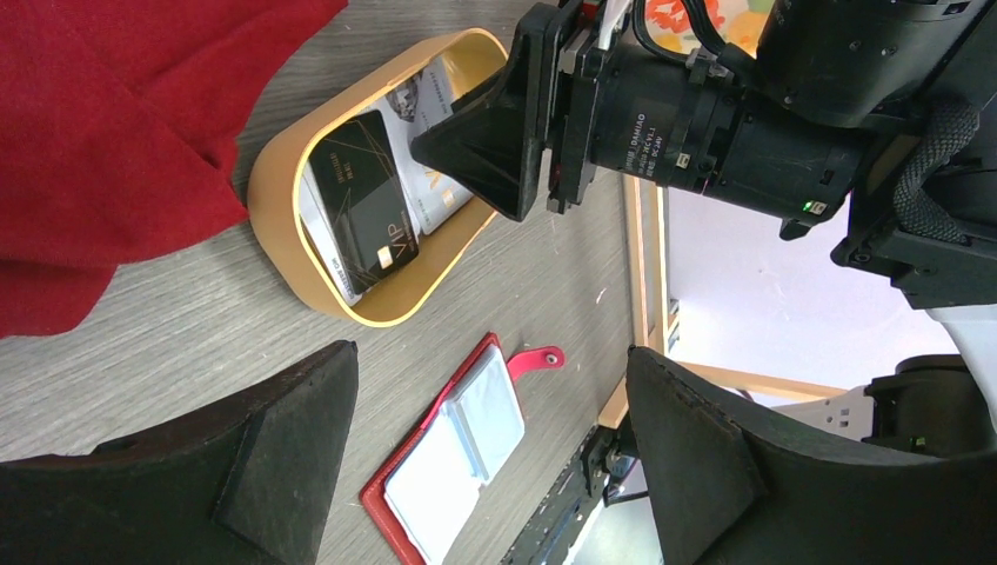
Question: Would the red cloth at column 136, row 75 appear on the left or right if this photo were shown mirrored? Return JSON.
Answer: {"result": "right"}

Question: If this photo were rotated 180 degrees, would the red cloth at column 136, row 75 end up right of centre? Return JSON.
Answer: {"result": "yes"}

